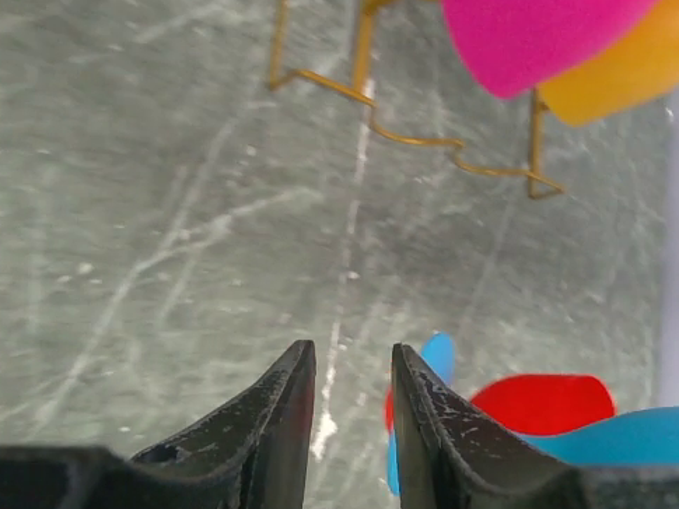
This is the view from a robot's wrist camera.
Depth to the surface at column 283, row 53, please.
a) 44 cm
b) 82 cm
a) 44 cm

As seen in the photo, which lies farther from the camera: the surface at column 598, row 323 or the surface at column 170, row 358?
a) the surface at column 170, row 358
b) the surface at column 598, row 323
b) the surface at column 598, row 323

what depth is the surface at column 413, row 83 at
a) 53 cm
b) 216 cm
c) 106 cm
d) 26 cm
a) 53 cm

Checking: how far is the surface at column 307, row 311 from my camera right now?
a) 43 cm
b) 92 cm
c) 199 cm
a) 43 cm

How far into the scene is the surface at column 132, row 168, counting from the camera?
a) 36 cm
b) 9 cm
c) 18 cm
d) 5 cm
a) 36 cm

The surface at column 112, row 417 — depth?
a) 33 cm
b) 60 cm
a) 33 cm

